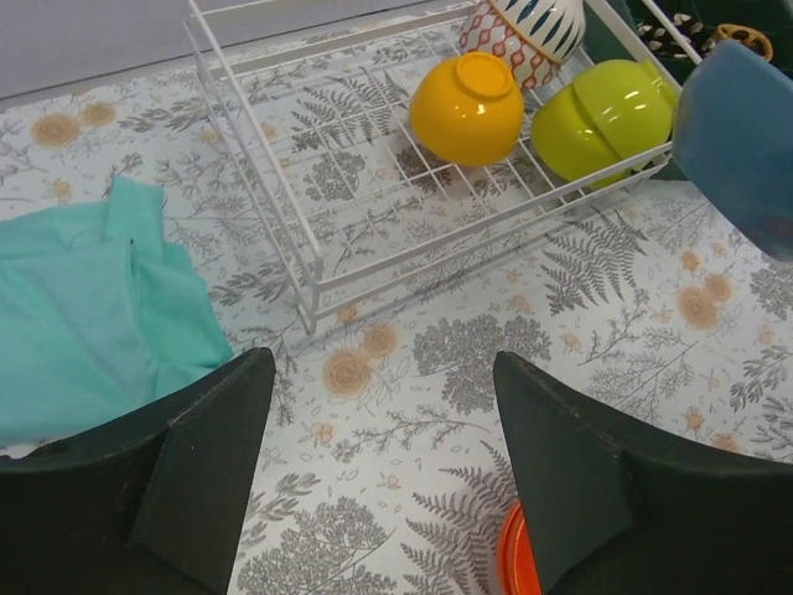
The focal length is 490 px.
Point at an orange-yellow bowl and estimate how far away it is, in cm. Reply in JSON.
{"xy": [466, 105], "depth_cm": 42.0}
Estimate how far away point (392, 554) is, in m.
0.36
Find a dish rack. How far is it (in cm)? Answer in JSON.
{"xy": [367, 217], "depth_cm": 47.0}
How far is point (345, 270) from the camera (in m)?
0.44
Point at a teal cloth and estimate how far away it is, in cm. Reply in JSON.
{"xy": [108, 322], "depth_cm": 34.6}
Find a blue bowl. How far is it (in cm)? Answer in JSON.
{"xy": [734, 118], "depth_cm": 18.3}
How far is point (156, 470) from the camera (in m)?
0.07
